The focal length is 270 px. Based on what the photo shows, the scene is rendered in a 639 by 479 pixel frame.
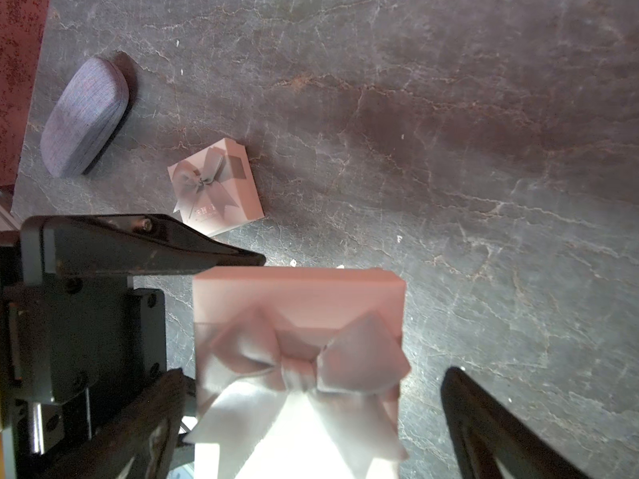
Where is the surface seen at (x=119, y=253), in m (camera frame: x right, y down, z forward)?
(-0.079, 0.005, 0.103)

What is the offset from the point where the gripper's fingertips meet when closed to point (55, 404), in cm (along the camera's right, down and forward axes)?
(-10.1, 1.2, 0.7)

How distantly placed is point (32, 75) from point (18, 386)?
0.569 metres

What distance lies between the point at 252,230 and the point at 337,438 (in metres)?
0.221

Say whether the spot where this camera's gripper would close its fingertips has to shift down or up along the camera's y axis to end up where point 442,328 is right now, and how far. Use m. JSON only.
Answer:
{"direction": "down", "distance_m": 0.021}

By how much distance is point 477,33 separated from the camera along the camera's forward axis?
8.01 inches

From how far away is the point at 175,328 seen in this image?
1.082 ft

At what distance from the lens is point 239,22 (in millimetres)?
261

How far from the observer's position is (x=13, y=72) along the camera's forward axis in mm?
398

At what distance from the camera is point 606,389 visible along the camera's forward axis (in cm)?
20.3

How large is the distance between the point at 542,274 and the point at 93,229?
10.87 inches

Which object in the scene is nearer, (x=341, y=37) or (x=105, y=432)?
(x=105, y=432)

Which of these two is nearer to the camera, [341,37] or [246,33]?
[341,37]

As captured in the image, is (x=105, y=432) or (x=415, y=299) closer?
(x=105, y=432)

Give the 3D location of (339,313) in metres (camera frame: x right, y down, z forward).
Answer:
(0.006, 0.023, 0.089)

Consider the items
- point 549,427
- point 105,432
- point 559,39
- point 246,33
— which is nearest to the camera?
point 105,432

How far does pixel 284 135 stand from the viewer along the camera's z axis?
0.850 ft

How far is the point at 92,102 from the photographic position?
28.8 centimetres

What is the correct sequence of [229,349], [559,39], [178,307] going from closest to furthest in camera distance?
[229,349]
[559,39]
[178,307]

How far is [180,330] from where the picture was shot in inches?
12.88

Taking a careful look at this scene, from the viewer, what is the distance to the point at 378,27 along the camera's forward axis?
0.224 metres

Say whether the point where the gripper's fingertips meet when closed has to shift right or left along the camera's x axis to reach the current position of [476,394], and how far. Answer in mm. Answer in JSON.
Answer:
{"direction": "right", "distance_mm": 50}

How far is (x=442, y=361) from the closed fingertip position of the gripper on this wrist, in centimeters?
18.4

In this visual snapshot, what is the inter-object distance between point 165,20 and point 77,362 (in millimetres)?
336

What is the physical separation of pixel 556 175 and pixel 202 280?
24.2 centimetres

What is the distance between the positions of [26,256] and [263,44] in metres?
0.249

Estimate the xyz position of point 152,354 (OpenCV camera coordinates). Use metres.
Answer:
(-0.097, 0.062, 0.154)
